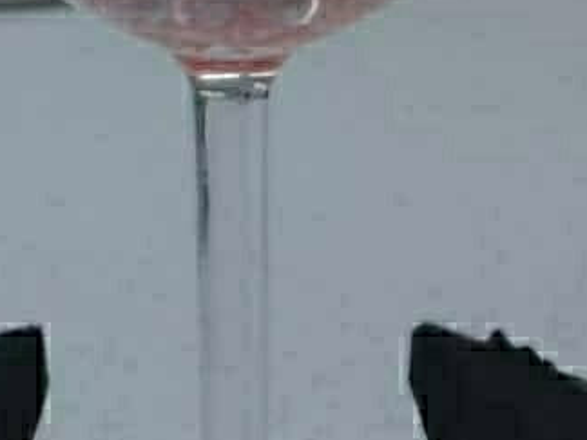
From this vantage point, how far off is pixel 145,254? Roughly is fine.
Answer:
342mm
Tell me by how much pixel 0,4 is farther from the camera than pixel 336,252. Roughly is fine.
Answer:
317mm
Depth to pixel 154,218, please. Roughly is fine.
Answer:
366mm
quick q: pixel 522,178 under 500mm from the cam?
Answer:
yes
Can you tell how far pixel 51,297 is from the camera? Roughly is fine.
Answer:
316mm
